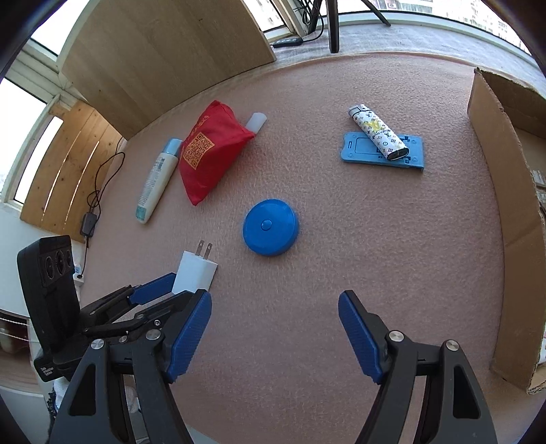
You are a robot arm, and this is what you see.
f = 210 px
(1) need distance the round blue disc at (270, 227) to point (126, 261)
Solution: 0.289 m.
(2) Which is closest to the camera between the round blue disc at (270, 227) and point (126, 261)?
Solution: The round blue disc at (270, 227).
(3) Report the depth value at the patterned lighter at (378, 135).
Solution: 0.150 m.
